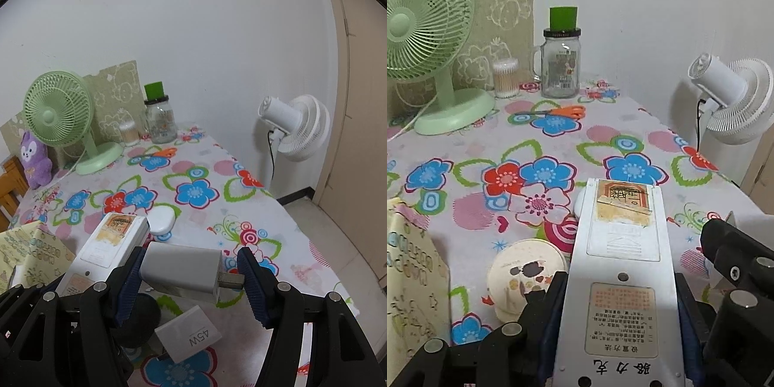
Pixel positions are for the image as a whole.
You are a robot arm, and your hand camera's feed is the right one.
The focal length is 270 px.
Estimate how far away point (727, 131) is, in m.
0.69
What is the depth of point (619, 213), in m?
0.13
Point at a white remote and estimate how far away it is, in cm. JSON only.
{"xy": [620, 297], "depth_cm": 9.7}
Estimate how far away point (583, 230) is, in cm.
12.1
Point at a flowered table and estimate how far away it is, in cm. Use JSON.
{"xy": [544, 148], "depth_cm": 36.9}
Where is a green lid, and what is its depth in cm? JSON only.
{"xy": [563, 18], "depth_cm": 39.2}
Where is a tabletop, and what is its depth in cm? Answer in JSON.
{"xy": [649, 122], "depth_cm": 45.7}
